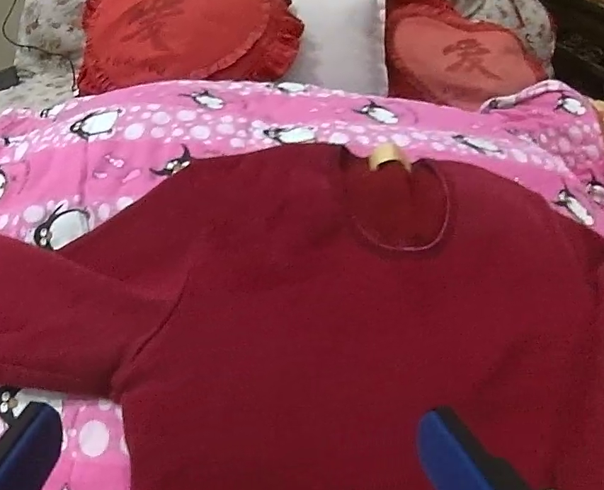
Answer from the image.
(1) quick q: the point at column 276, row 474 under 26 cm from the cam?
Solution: Yes.
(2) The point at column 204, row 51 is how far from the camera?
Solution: Close to 65.3 cm.
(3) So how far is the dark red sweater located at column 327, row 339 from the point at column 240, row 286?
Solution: roughly 6.7 cm
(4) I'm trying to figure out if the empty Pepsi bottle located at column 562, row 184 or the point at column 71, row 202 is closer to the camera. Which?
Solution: This image doesn't seem to have an empty Pepsi bottle in it.
